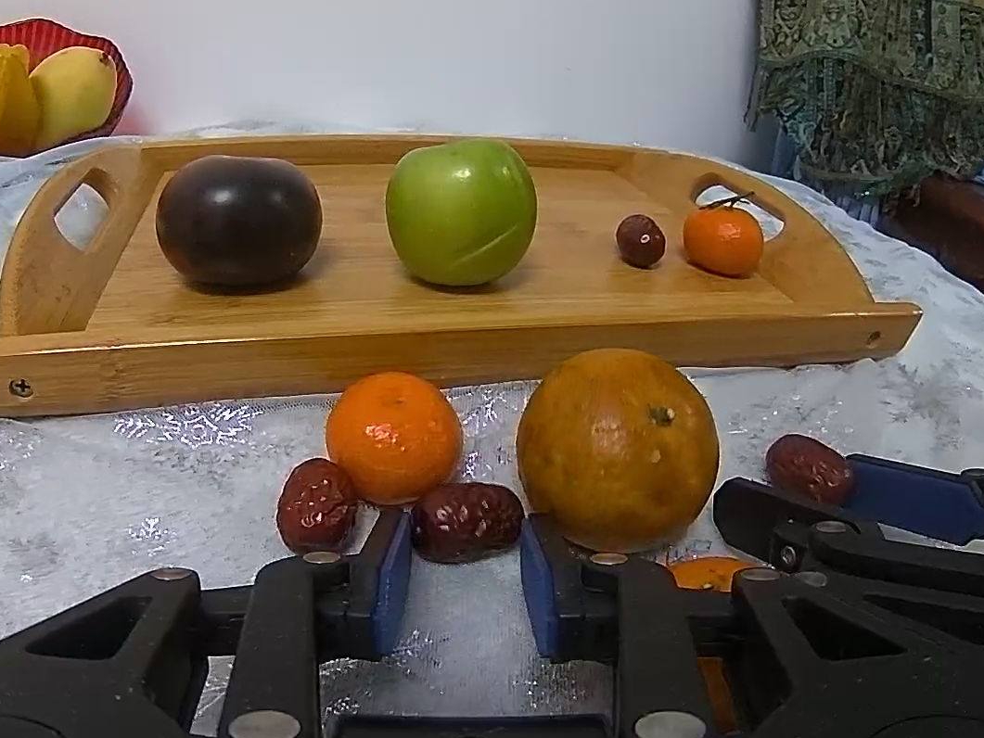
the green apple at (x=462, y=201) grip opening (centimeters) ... 5.7
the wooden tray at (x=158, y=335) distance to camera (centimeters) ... 18.9
